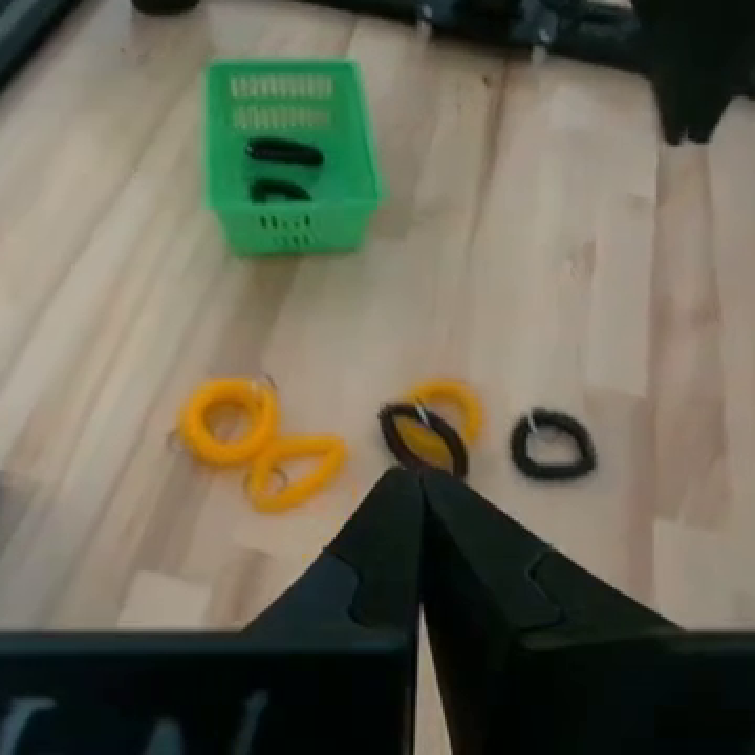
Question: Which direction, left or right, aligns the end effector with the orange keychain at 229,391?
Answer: Left.

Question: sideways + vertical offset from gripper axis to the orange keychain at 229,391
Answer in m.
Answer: Left 0.09 metres, down 0.09 metres.

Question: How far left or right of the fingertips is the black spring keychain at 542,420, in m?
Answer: Right 0.10 metres.

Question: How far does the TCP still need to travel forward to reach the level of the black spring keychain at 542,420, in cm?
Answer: 29 centimetres.

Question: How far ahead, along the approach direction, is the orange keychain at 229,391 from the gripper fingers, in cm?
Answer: 28 centimetres.

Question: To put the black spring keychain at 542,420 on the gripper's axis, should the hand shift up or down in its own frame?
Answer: Down.

